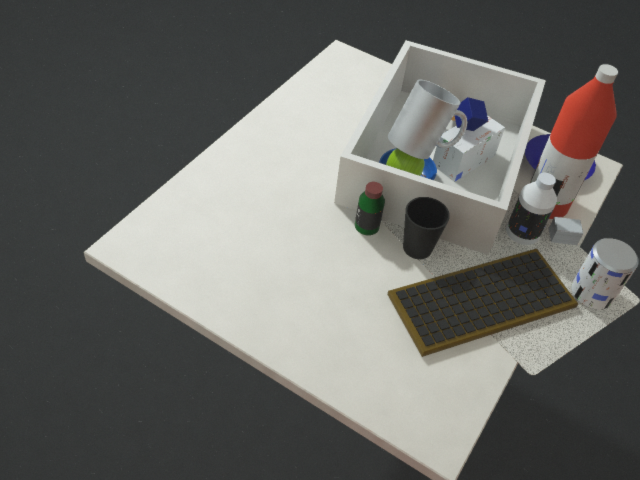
Q1. distance camera the surface at <542, 114>
[meters]
A1. ~2.99 m

Q2. Please tell me the depth of the bottle at <532, 210> as seen from the camera. [meters]
A2. ~1.22 m

Q3. If you measured straight from the bottle at <532, 210> to the keyboard at <480, 301> with a ruler, what would you get? [meters]
A3. ~0.19 m

Q4. Give me the direct distance from the surface at <605, 340> to the surface at <542, 114>. [meters]
A4. ~1.14 m

Q5. In the actual world, the surface at <460, 143> is how far from the surface at <324, 362>? [meters]
A5. ~0.52 m

Q6. How far back from the lens is the keyboard at <480, 301>? [meters]
A6. ~1.17 m

Q7. So how far is the surface at <543, 256> from the surface at <421, 48>? [meters]
A7. ~0.51 m

